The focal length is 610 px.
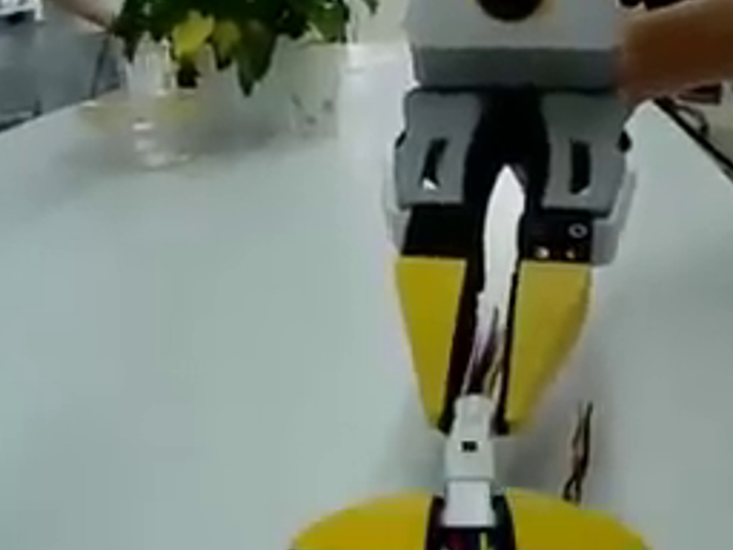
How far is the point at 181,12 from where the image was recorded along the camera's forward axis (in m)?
0.628

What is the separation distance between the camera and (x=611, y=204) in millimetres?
178

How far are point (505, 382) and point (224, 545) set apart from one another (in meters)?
0.128

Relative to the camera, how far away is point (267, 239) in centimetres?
46.1

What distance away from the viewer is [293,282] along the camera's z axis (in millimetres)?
395

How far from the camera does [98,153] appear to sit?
79.4cm

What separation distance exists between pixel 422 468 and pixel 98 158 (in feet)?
2.264

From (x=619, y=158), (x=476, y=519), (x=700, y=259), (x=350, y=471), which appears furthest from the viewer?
(x=700, y=259)

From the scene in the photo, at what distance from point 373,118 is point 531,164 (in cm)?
62.0

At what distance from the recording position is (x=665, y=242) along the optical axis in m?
0.393

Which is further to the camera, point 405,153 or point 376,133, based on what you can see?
point 376,133

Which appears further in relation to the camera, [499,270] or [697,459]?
[499,270]

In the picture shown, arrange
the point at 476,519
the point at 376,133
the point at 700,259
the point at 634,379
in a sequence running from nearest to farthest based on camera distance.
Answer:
the point at 476,519 < the point at 634,379 < the point at 700,259 < the point at 376,133

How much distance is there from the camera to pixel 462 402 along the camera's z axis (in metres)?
0.153

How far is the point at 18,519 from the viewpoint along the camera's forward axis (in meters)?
0.215

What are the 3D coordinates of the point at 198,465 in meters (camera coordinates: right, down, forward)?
(-0.074, 0.082, 0.246)

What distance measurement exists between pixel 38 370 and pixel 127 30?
56.3cm

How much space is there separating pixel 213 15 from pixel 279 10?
8.4 centimetres

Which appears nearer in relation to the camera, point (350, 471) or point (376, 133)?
point (350, 471)

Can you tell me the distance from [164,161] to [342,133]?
0.229 m

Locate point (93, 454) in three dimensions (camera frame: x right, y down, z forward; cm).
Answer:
(-12.9, 8.4, 25.3)

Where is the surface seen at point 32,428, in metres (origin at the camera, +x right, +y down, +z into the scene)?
(-0.173, 0.080, 0.270)

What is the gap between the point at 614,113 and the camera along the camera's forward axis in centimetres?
20.2
